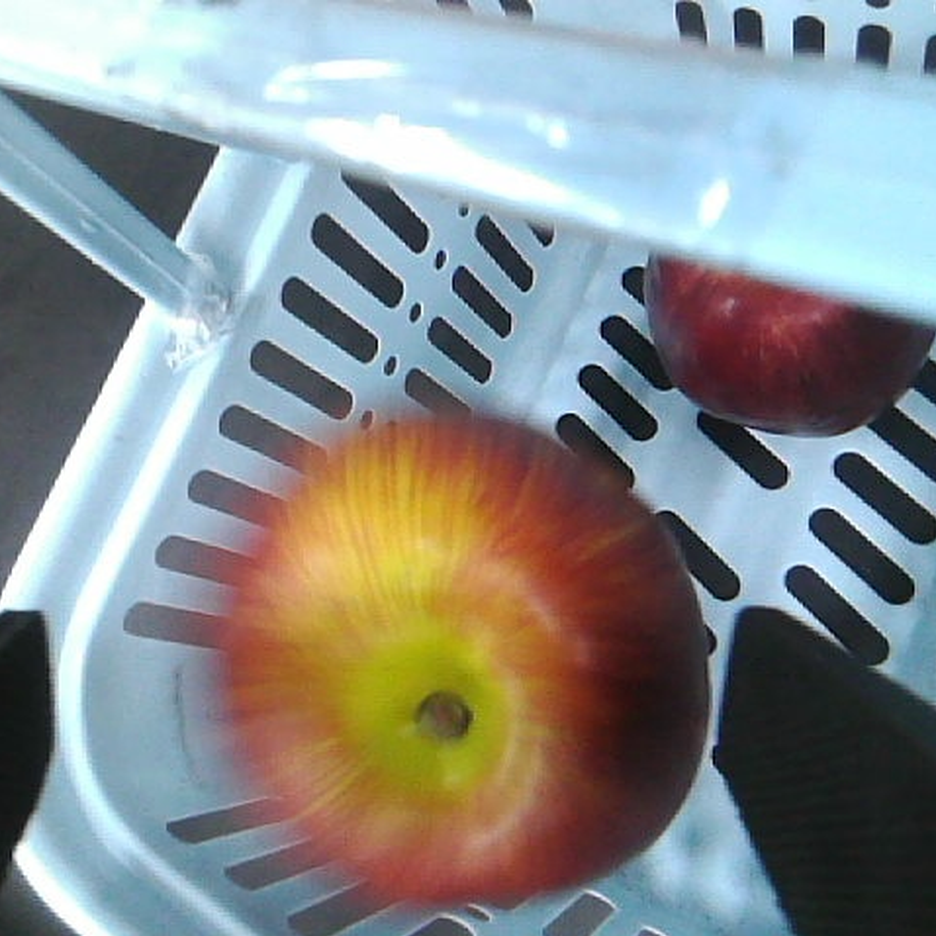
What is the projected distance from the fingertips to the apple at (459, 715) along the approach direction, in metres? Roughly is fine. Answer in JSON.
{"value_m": 0.02}
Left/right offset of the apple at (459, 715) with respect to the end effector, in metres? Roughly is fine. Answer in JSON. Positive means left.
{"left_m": -0.01}
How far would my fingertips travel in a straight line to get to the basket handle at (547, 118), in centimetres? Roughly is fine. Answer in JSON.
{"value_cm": 7}
